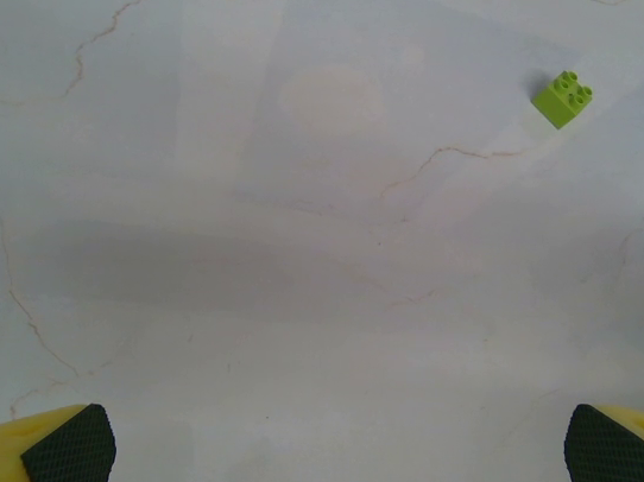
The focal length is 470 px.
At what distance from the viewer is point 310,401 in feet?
0.728

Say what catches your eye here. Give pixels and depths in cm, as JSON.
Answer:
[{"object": "loose lime brick", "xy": [563, 97], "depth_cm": 34.9}]

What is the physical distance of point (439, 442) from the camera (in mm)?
234

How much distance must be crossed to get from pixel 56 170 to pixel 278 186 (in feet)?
0.361

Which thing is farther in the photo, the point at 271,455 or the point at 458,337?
the point at 458,337

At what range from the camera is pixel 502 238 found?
0.300 meters

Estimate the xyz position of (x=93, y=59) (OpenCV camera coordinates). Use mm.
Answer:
(-125, -99, 258)

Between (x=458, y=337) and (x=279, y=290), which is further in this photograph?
(x=458, y=337)

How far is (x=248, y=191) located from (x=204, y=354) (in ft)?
0.295

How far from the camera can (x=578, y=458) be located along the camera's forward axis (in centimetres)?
8.8

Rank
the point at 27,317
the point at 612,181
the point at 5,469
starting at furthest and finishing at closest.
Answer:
1. the point at 612,181
2. the point at 27,317
3. the point at 5,469

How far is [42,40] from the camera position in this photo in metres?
0.253

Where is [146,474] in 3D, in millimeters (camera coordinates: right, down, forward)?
(-72, 96, 190)

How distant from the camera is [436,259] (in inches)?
10.89

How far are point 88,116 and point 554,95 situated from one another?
31.7 centimetres

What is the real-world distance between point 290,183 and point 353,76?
0.099 meters

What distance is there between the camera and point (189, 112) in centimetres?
26.4

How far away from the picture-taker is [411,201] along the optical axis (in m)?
0.288
